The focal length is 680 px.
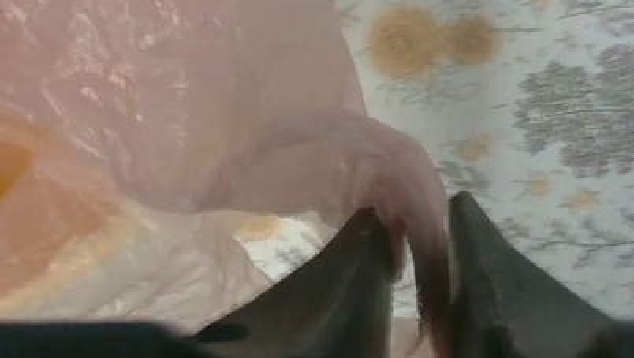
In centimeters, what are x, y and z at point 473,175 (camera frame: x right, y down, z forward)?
(9.7, -0.2, 41.3)

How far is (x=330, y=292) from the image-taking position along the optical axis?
0.301 ft

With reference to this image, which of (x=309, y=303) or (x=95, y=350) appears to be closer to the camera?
(x=95, y=350)

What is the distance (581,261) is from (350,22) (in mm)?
205

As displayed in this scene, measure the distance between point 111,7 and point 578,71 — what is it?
1.001ft

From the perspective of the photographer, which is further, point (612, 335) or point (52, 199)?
point (52, 199)

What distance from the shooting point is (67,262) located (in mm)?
194

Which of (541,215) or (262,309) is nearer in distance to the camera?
(262,309)

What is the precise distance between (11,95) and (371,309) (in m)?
0.127

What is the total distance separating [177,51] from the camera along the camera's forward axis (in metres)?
0.172

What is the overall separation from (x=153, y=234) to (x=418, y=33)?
10.30 inches

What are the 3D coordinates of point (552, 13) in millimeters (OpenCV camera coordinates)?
(144, -101, 394)

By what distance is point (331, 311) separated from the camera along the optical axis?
8.5 cm

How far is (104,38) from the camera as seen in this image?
17.6 cm

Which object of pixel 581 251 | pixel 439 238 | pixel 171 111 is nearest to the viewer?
pixel 439 238

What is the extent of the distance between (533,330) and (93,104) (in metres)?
0.136

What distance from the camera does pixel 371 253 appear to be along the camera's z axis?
109mm

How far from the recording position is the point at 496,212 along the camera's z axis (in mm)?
413

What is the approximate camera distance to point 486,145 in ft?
1.344

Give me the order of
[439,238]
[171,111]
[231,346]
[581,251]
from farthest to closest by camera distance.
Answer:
[581,251] → [171,111] → [439,238] → [231,346]

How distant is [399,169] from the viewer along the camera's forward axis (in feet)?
0.435

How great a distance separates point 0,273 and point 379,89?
26.1cm

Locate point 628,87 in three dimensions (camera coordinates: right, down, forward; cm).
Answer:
(19.1, -5.5, 39.2)
